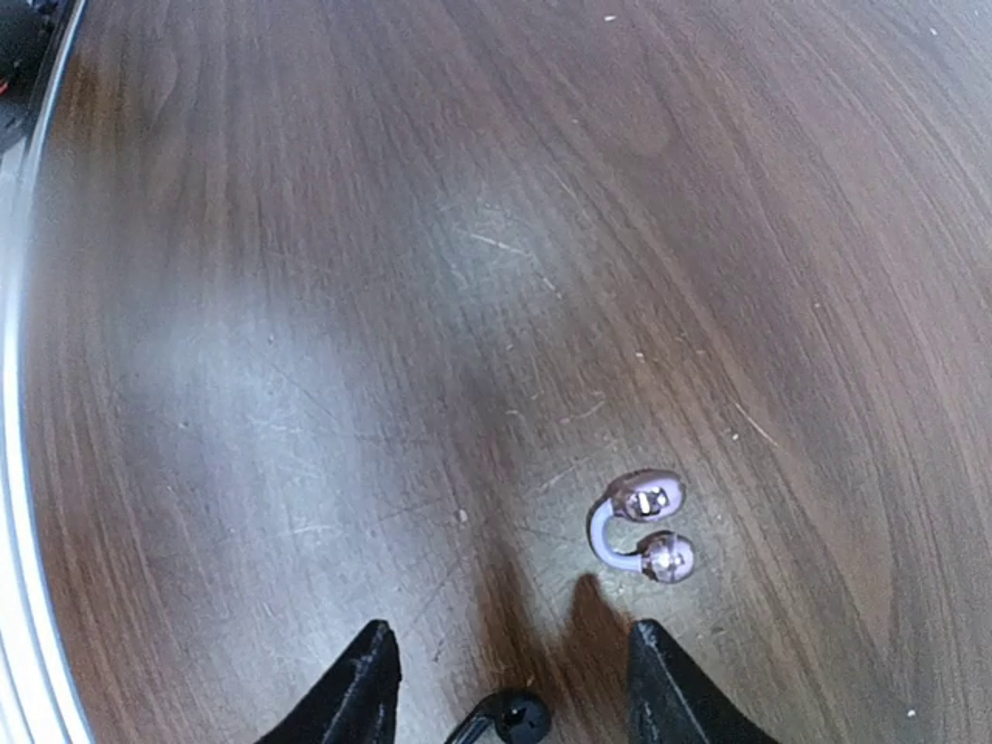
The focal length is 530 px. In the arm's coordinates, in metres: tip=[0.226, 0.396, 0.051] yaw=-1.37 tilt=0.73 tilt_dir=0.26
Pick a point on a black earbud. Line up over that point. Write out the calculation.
Black earbud: pixel (516, 715)
Going straight down, the gripper lands at: (519, 619)
Gap right in the image ≈ -0.001 m
Gap up in the image ≈ -0.024 m
Image right, in the arm's axes = (cos(yaw), sin(yaw)) = (cos(-1.37), sin(-1.37)) = (0.199, -0.980)
Image up, in the arm's axes = (-sin(yaw), cos(yaw)) = (0.980, 0.199)
Move = gap right × image right + gap up × image up = -0.001 × (0.199, -0.980) + (-0.024) × (0.980, 0.199) = (-0.024, -0.004) m
Goal = tip + move = (0.226, 0.396) + (-0.024, -0.004) = (0.202, 0.392) m
Distance to move = √((-0.024)² + (-0.004)²) = 0.024 m
Lined up already (within 0.02 m)? 0.024 ≥ 0.02, so no
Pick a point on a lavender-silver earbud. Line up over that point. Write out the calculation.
Lavender-silver earbud: pixel (668, 558)
Going straight down, the gripper lands at: (519, 619)
Gap right in the image ≈ 0.040 m
Gap up in the image ≈ 0.015 m
Image right, in the arm's axes = (cos(yaw), sin(yaw)) = (cos(-1.37), sin(-1.37)) = (0.199, -0.980)
Image up, in the arm's axes = (-sin(yaw), cos(yaw)) = (0.980, 0.199)
Move = gap right × image right + gap up × image up = 0.040 × (0.199, -0.980) + 0.015 × (0.980, 0.199) = (0.023, -0.036) m
Goal = tip + move = (0.226, 0.396) + (0.023, -0.036) = (0.249, 0.360) m
Distance to move = √(0.023² + (-0.036)²) = 0.043 m
Lined up already (within 0.02 m)? 0.043 ≥ 0.02, so no
